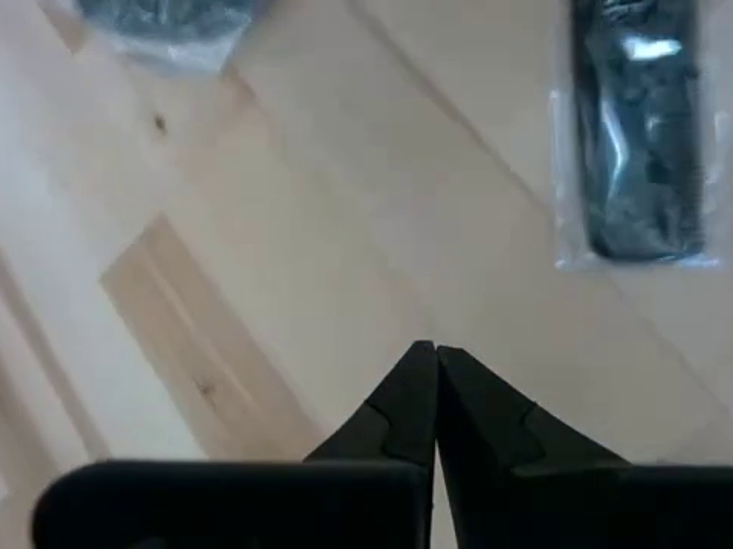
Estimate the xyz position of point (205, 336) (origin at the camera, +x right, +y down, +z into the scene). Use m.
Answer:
(-0.053, 0.021, 0.167)

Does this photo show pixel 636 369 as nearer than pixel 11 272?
Yes

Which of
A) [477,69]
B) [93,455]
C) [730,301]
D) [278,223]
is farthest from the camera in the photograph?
[93,455]

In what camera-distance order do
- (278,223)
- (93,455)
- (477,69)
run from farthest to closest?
1. (93,455)
2. (278,223)
3. (477,69)

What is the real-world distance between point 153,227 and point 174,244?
1.1 centimetres

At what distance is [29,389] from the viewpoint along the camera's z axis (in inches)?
7.70

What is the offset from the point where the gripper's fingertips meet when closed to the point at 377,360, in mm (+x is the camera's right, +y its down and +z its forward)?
(-12, 7, 37)

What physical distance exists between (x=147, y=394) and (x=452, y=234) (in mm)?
119

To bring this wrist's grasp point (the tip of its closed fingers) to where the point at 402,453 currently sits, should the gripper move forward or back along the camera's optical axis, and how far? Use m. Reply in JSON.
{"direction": "back", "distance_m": 0.049}

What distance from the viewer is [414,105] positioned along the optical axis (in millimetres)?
144

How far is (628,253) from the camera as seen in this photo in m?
0.123

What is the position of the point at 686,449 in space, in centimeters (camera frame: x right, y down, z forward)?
(7.8, 4.3, 11.7)

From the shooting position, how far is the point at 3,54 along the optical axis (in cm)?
20.5

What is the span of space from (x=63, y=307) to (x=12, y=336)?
29mm

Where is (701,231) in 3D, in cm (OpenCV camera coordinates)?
(8.2, -1.1, 11.7)

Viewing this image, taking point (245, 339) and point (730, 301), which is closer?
point (730, 301)

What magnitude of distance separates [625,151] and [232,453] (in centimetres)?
14.6

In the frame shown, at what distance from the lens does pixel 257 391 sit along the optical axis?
16.0cm

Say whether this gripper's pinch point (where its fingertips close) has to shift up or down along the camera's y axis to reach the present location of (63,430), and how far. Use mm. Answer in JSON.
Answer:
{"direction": "down", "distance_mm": 40}

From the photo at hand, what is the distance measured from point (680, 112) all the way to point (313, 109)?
0.101 metres

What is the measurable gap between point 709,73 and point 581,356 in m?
0.076

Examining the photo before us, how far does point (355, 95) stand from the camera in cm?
15.0

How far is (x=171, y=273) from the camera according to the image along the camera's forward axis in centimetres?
17.3

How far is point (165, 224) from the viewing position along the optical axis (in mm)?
174

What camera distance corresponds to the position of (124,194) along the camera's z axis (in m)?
0.181

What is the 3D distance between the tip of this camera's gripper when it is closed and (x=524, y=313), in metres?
0.037

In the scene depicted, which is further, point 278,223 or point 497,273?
point 278,223
